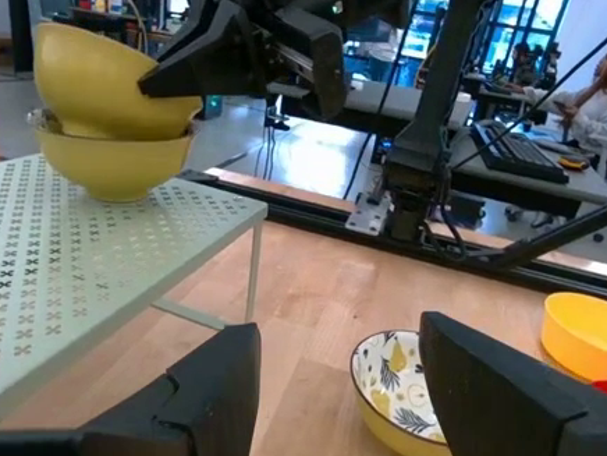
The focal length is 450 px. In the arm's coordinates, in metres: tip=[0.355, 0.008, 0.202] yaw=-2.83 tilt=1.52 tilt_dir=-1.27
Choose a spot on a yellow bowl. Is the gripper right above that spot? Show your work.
Yellow bowl: at (599, 357)
Spot straight below the gripper: below the picture
Offset right in the picture ≈ 0.316 m
Offset up in the picture ≈ 0.265 m
Picture right, in the arm's axes = (cos(yaw), sin(yaw)) = (cos(-2.83), sin(-2.83)) = (-0.952, -0.307)
Picture up, in the arm's axes = (-sin(yaw), cos(yaw)) = (0.307, -0.952)
Move = offset right × picture right + offset up × picture up = 0.316 × (-0.952, -0.307) + 0.265 × (0.307, -0.952) = (-0.219, -0.349) m
Target = tip + move = (0.355, 0.008) + (-0.219, -0.349) = (0.136, -0.341) m
Distance to move = √((-0.219)² + (-0.349)²) = 0.412 m
Lined up (within 0.02 m)? 0.412 ≥ 0.02, so no
